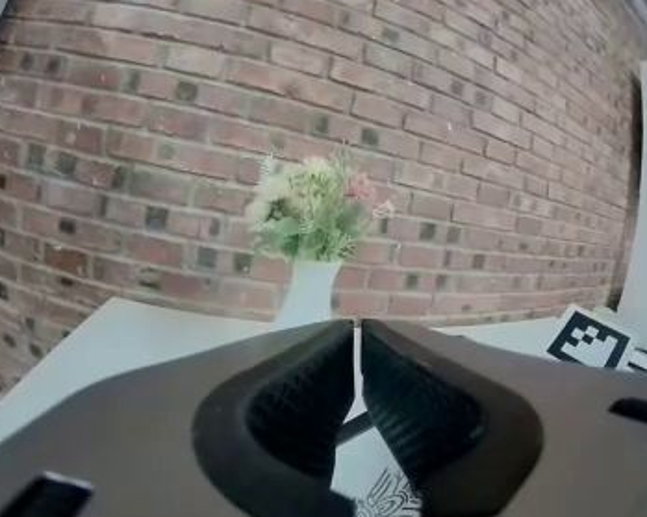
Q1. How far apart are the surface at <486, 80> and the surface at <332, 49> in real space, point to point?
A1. It's about 17.0 inches.

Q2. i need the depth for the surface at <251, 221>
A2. Approximately 12.6 inches.

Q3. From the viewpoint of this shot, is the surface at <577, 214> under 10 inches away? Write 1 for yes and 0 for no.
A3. 0

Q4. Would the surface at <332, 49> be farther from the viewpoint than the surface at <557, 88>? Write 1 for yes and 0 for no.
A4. 0

